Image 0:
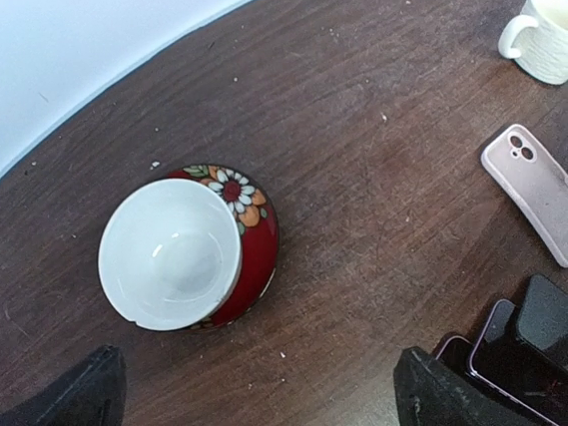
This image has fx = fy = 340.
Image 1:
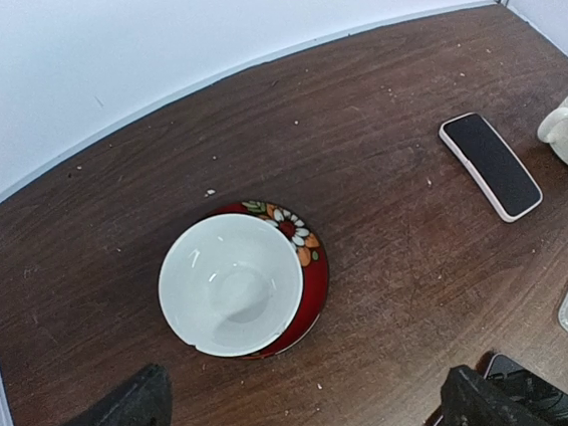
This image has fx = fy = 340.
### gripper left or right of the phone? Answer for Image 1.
left

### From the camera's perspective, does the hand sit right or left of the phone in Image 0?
left

